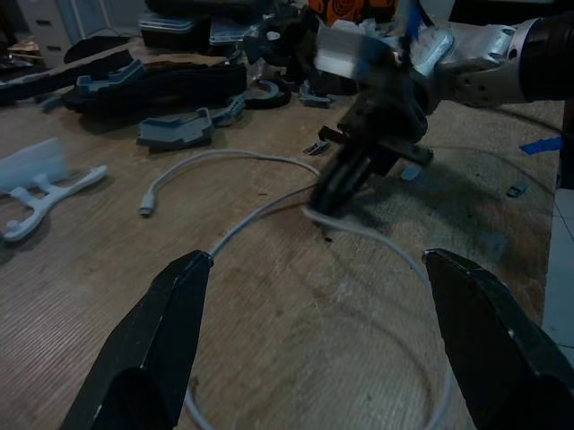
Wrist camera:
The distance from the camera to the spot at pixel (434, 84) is 31.8 centimeters.
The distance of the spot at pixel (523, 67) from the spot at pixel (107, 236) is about 35.3 centimeters.
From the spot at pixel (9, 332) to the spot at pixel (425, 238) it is 30.2 centimeters.
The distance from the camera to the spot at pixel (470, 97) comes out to 31.5 centimeters.
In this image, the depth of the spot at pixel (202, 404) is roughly 20.2 centimeters.
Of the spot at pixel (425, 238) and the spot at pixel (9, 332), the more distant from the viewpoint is the spot at pixel (425, 238).
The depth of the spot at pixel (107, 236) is 29.8 centimeters.
